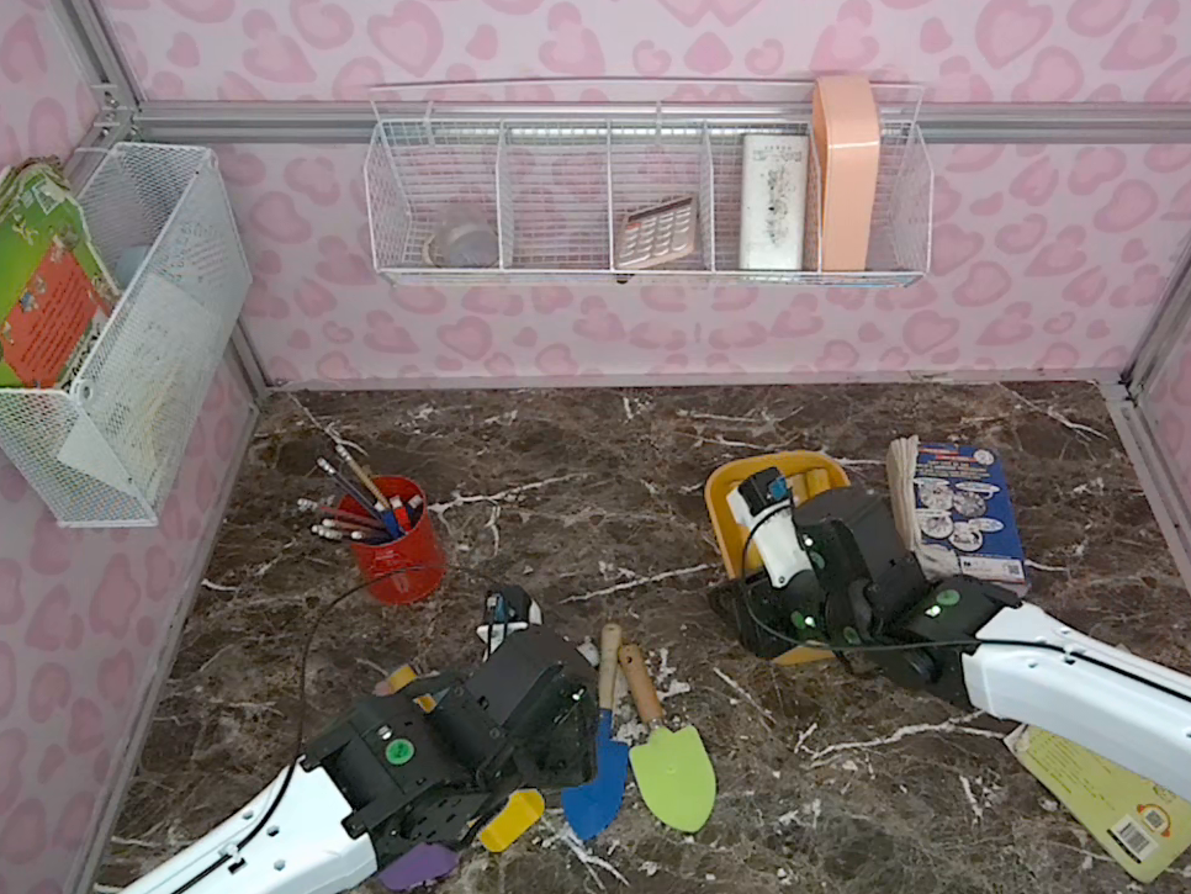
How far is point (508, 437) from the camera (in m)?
1.180
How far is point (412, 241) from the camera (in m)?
1.011
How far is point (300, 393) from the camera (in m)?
1.241
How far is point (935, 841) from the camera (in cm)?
85.7
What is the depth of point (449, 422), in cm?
120.1
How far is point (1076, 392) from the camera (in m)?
1.228
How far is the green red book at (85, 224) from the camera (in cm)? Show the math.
Opposite edges: (48, 158), (122, 289)
Real span: about 13.3 cm
Apparent span = sqrt((122 - 48)^2 + (289 - 158)^2) = 150 px
Focal length: about 920 px
Distance from the camera = focal length * real span / apparent span = 920 * 13.3 / 150 = 81.6 cm
